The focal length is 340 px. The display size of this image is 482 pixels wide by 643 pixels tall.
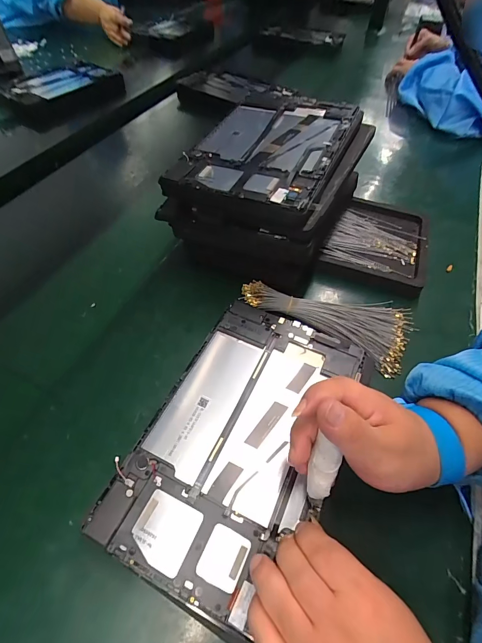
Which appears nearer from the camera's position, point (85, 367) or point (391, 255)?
point (85, 367)

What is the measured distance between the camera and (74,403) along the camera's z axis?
31.9cm

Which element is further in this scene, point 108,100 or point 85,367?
point 108,100

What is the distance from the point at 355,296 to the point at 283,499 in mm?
258

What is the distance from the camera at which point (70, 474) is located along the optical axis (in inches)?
10.89

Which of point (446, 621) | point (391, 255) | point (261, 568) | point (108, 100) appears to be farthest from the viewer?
point (108, 100)

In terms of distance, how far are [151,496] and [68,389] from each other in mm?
144

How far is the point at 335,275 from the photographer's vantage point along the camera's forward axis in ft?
1.36

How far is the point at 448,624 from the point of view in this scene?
23.3 centimetres

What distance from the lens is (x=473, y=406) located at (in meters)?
0.24

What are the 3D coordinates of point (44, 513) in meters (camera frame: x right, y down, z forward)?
(-0.151, 0.147, 0.259)

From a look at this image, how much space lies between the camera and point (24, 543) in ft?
0.82

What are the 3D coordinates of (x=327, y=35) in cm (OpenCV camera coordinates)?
(23.8, -78.9, 93.1)

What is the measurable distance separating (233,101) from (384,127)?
1.037 ft

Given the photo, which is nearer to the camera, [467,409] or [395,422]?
[395,422]

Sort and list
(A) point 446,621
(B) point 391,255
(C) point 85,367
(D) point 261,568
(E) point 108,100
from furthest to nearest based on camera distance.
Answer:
(E) point 108,100, (B) point 391,255, (C) point 85,367, (A) point 446,621, (D) point 261,568

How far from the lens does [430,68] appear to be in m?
0.67

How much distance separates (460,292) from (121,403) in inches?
16.16

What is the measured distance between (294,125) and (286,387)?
30.4 cm

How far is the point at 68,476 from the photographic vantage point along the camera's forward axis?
276 mm

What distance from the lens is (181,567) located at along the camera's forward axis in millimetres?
225

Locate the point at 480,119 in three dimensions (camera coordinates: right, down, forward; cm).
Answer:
(44.1, -37.3, 62.3)

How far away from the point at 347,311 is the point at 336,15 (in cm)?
118.2
